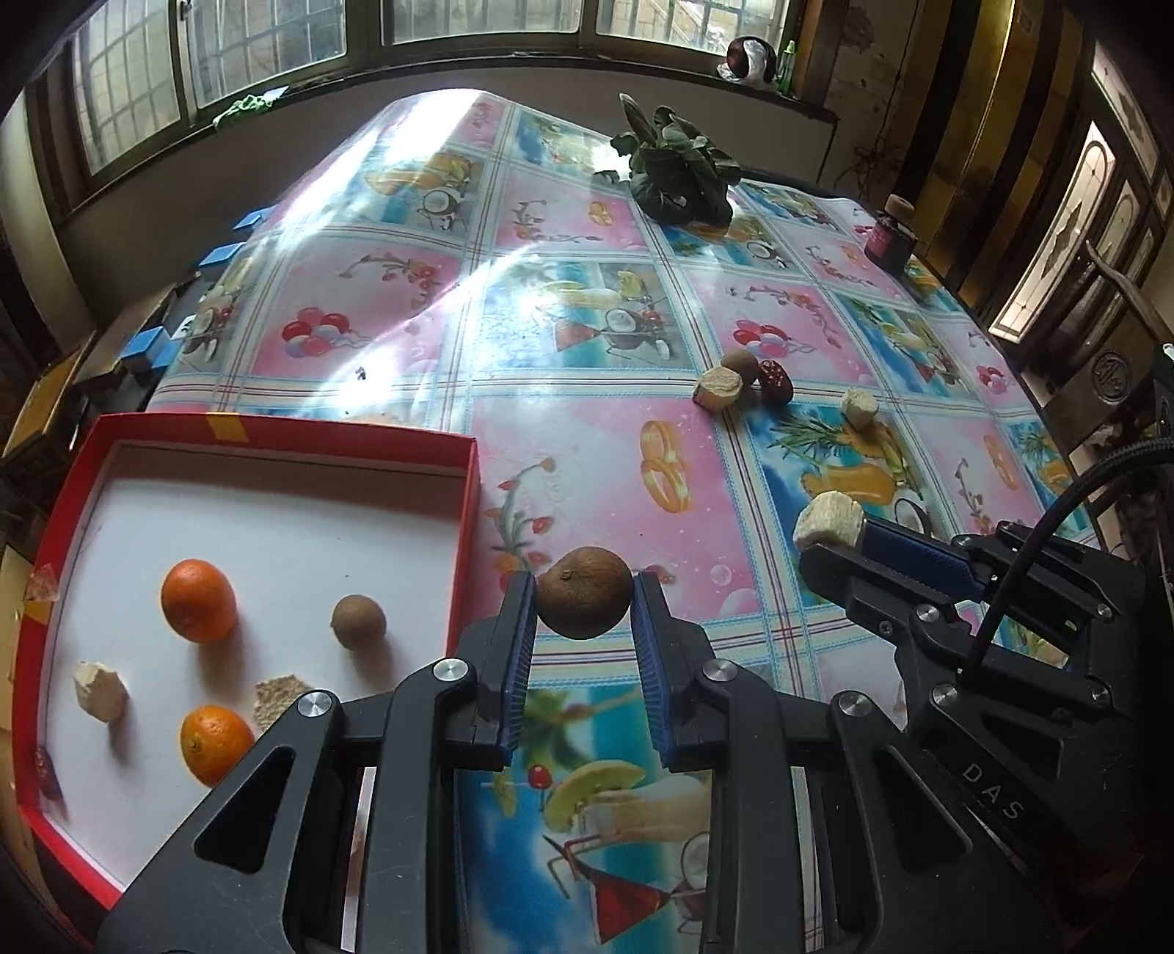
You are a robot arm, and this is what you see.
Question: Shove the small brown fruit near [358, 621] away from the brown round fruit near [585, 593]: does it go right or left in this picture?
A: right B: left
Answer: B: left

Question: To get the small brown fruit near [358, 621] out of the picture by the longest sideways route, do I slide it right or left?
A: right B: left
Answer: A: right

